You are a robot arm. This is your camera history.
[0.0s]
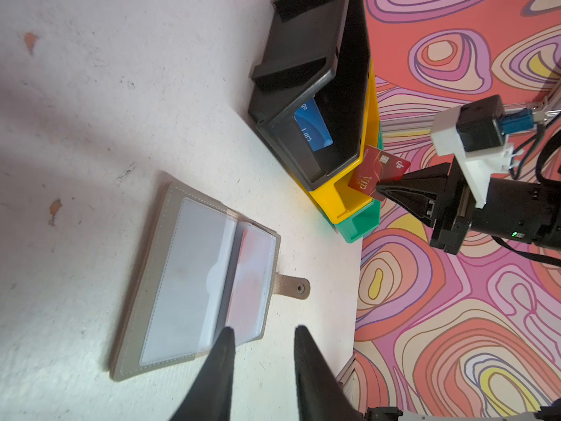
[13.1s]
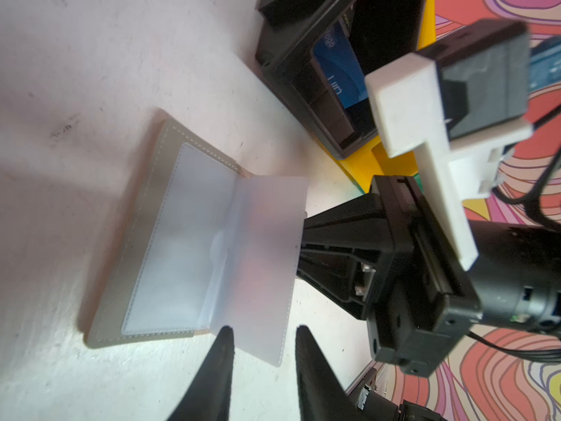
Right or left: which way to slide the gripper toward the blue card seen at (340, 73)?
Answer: Right
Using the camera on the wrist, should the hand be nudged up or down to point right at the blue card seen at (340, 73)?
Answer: Up
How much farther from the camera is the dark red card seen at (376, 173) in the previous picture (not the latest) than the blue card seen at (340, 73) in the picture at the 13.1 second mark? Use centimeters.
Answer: 15.5 cm
